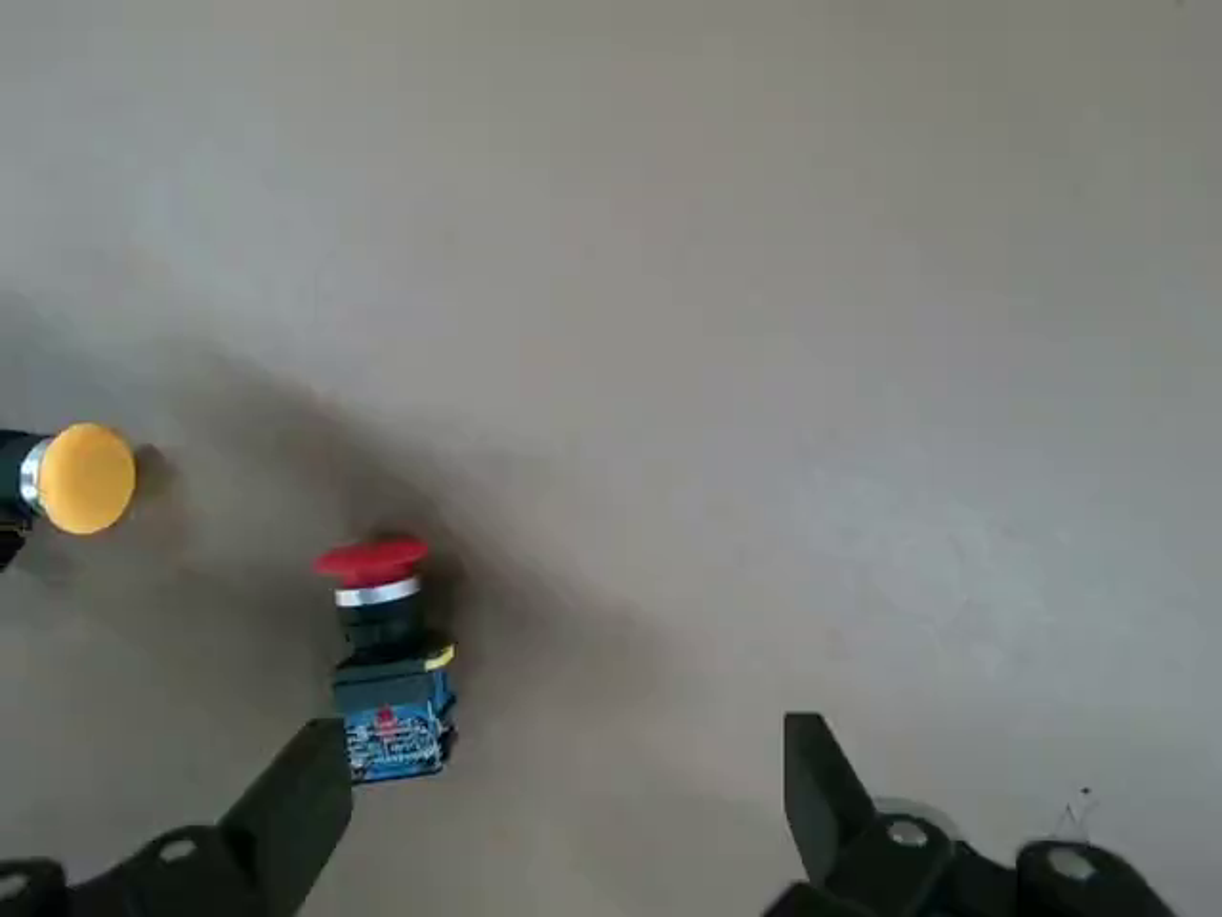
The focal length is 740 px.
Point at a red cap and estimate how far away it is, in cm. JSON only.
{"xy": [384, 562], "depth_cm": 24.9}
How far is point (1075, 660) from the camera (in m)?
0.266
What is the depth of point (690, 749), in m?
0.268
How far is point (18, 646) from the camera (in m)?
0.272
